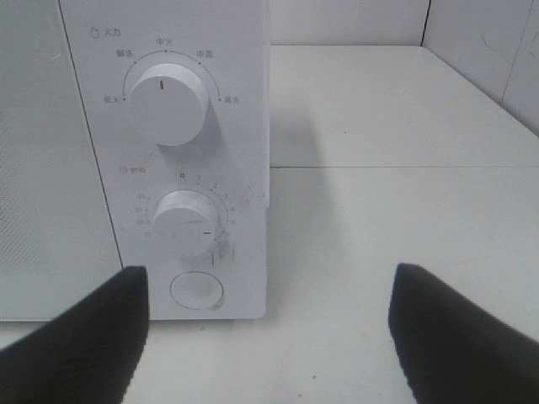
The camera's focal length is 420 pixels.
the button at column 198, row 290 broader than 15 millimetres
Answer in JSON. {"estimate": true}
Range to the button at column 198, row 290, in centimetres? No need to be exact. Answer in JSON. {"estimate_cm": 29}
